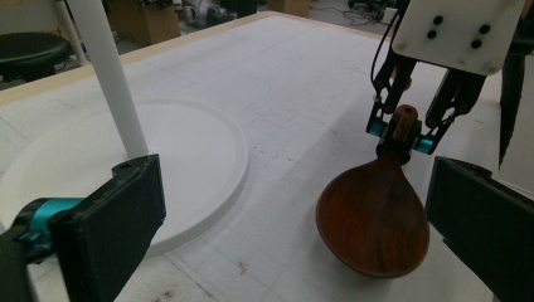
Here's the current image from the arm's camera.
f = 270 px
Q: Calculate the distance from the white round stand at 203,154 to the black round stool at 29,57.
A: 105.8 cm.
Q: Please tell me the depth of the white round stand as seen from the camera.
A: 25.8 cm.
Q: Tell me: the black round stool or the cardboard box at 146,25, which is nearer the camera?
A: The black round stool.
